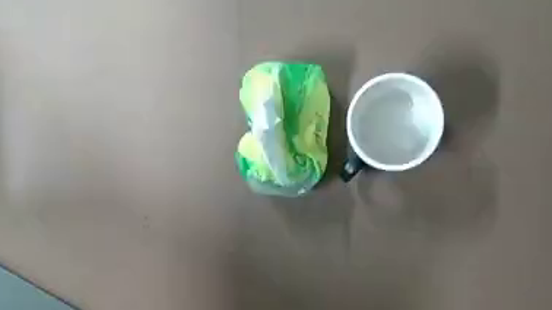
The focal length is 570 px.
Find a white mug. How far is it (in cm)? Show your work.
Location: (396, 111)
Endpoints: (391, 169), (399, 72)
Span in pixels = sqrt((399 - 391)^2 + (169 - 72)^2) = 97 px
Real span ≈ 10.5 cm
Depth = focal length * real span / span in pixels = 570 * 10.5 / 97 = 61.7 cm
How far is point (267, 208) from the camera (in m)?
0.666
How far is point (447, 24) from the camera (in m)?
0.623
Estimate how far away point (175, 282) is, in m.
0.685
